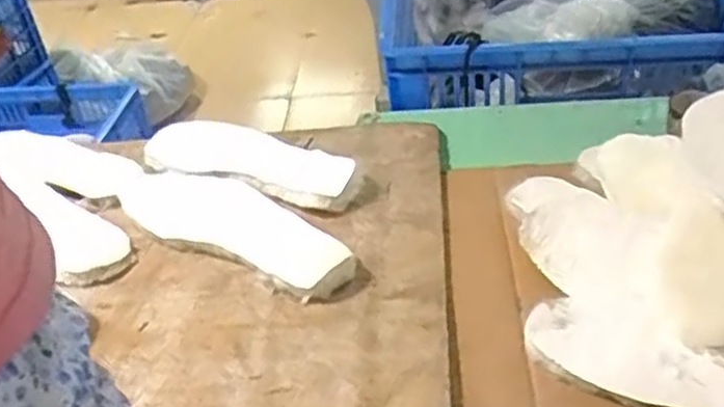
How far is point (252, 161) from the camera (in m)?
0.791
